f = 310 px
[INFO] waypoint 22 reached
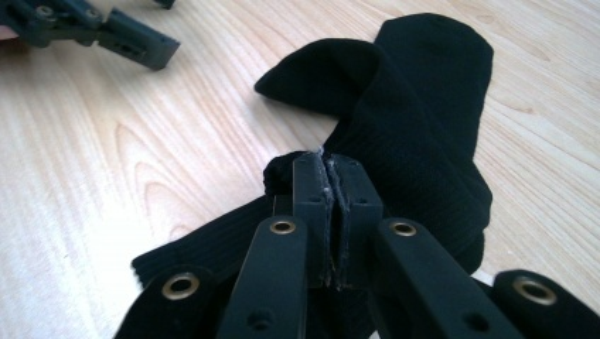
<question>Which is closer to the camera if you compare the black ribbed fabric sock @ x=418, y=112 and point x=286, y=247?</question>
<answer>point x=286, y=247</answer>
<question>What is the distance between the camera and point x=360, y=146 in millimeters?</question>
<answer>129 mm</answer>
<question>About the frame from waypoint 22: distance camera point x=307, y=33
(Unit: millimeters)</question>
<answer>230 mm</answer>
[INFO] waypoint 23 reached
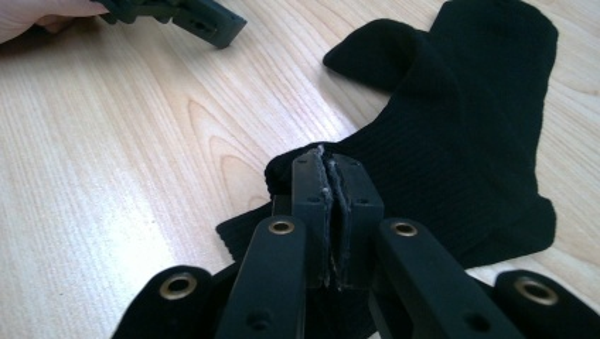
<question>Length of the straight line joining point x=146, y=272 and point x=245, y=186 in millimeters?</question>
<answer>61 mm</answer>
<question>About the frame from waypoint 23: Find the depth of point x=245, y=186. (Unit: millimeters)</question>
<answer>162 mm</answer>
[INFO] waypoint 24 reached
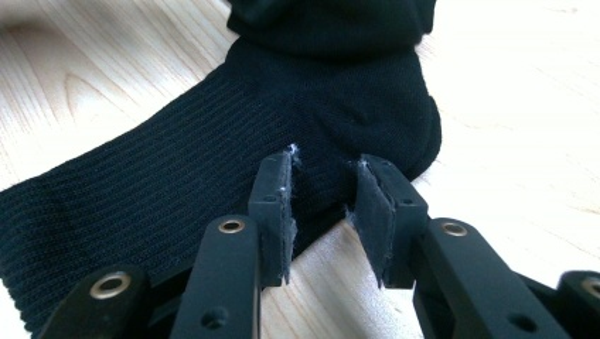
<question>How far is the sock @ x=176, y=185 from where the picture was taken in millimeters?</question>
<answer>99 mm</answer>
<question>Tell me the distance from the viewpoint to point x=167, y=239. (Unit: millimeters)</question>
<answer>92 mm</answer>
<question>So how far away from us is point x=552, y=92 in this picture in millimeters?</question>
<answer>138 mm</answer>
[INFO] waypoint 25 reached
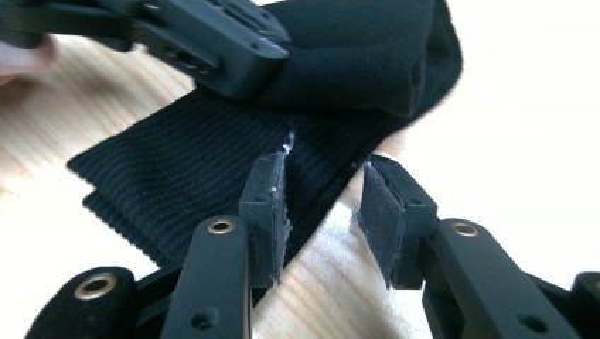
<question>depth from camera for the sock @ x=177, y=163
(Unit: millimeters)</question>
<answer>107 mm</answer>
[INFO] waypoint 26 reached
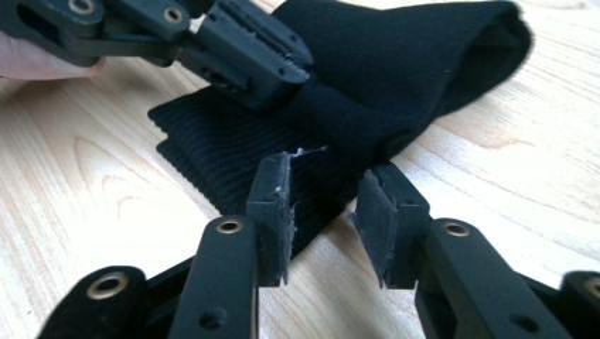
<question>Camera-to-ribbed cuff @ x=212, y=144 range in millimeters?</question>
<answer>107 mm</answer>
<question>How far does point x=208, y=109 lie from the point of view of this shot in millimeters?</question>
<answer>117 mm</answer>
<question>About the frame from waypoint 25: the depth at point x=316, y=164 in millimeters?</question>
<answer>103 mm</answer>
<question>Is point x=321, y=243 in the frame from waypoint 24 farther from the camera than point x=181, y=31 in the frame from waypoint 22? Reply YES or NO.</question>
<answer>NO</answer>
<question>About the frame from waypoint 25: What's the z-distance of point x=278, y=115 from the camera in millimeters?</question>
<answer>113 mm</answer>
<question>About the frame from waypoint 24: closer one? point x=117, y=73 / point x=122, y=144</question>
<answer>point x=122, y=144</answer>
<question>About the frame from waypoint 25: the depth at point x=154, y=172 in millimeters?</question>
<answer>105 mm</answer>
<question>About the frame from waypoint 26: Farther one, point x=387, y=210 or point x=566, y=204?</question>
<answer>point x=566, y=204</answer>
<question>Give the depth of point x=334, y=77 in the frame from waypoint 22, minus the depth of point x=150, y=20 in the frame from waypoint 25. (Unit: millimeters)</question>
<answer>90 mm</answer>
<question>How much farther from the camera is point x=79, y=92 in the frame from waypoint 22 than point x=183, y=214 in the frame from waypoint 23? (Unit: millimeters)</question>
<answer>37 mm</answer>
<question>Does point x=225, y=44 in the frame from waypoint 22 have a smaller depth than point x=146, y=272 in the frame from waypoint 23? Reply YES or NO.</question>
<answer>NO</answer>
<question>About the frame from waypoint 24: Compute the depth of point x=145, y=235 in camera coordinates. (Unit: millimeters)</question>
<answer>92 mm</answer>
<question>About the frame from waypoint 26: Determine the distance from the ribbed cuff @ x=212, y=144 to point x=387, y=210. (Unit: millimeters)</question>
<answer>64 mm</answer>
